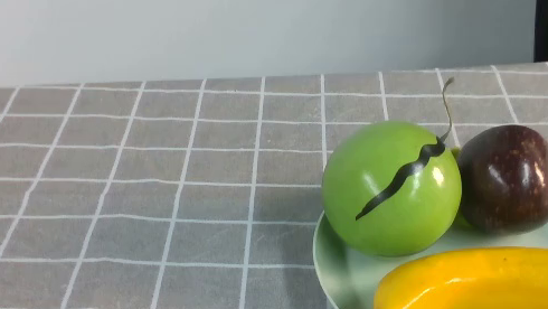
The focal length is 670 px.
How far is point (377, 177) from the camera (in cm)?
37.1
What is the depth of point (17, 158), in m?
0.502
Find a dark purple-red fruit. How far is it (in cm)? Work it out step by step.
Pixel: (510, 174)
Edges: (506, 125), (513, 232)
Size in the image = √((513 - 506)² + (232 - 125)²) = 107 px
Real size ≈ 6.6 cm
Distance = focal length × real size / size in the image = 670 × 6.6 / 107 = 41.3 cm
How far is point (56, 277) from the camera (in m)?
0.408
